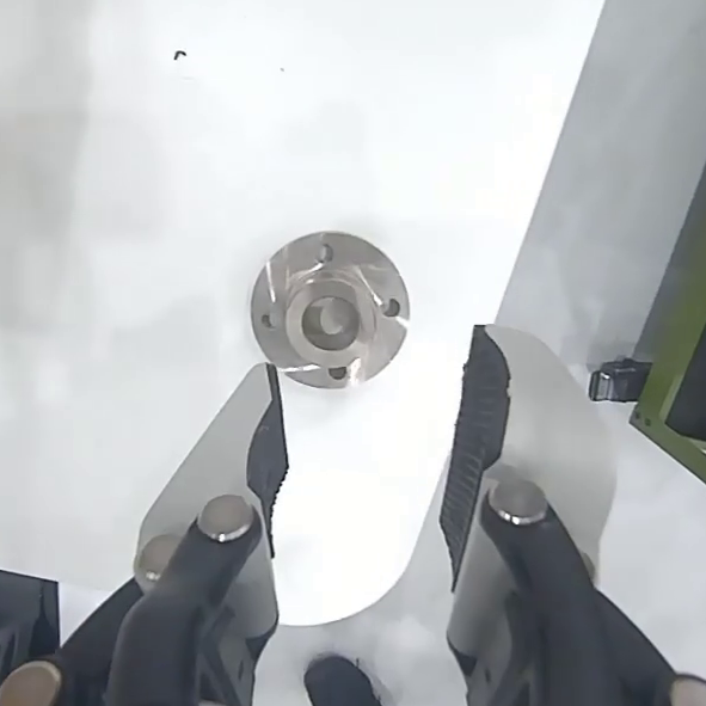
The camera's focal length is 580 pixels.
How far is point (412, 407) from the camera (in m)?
0.23
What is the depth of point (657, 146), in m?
0.77
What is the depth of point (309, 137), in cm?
19.1
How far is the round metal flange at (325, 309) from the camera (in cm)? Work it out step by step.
Actual size ≈ 5.6 cm
Edge pixels: (251, 309), (409, 309)
Size in pixels = 409 − 251 = 158 px
Depth = focal length × actual size / size in pixels = 580 × 5.6 / 158 = 20.6 cm
